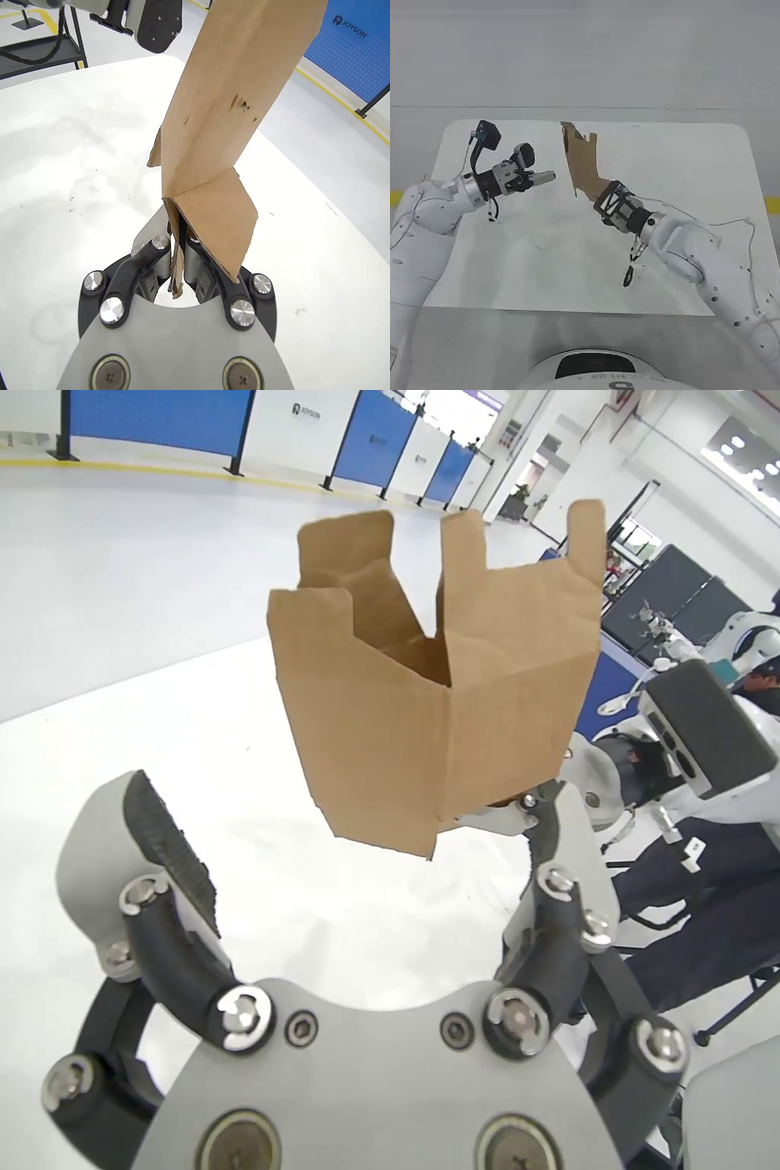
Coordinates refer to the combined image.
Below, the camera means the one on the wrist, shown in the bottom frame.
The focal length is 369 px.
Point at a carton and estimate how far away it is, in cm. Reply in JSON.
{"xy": [428, 699], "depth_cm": 15.9}
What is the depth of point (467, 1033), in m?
0.061
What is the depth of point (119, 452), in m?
2.151
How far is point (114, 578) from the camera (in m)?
1.503
